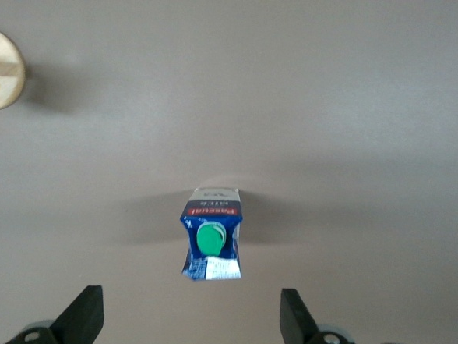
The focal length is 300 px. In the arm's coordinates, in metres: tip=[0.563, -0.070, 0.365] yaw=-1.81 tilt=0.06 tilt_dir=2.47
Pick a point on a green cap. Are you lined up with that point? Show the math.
Green cap: at (211, 234)
Spot straight below the gripper: (205, 226)
Error right in the image ≈ 0.006 m
Error up in the image ≈ -0.009 m
Image right, in the arm's axes = (cos(yaw), sin(yaw)) = (cos(-1.81), sin(-1.81)) = (-0.237, -0.972)
Image up, in the arm's axes = (-sin(yaw), cos(yaw)) = (0.972, -0.237)
Move = error right × image right + error up × image up = 0.006 × (-0.237, -0.972) + (-0.009) × (0.972, -0.237) = (-0.010, -0.004) m
Target = tip + move = (0.563, -0.070) + (-0.010, -0.004) = (0.553, -0.074) m
Distance to move = √((-0.010)² + (-0.004)²) = 0.011 m
Lined up (within 0.02 m)? 0.011 < 0.02, so yes
